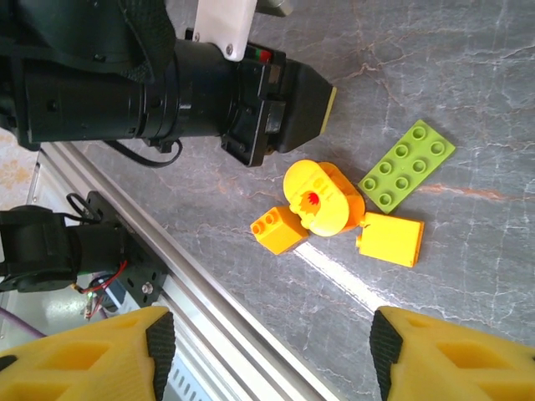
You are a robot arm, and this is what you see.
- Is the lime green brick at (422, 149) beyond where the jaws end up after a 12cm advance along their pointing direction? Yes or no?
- yes
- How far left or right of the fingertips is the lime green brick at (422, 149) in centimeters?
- It's 10.3cm to the right.
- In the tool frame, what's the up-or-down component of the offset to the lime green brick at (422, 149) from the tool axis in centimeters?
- Should be 0.5cm up.
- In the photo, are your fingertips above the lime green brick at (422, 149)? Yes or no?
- No.
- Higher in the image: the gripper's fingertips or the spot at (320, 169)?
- The spot at (320, 169) is higher in the image.
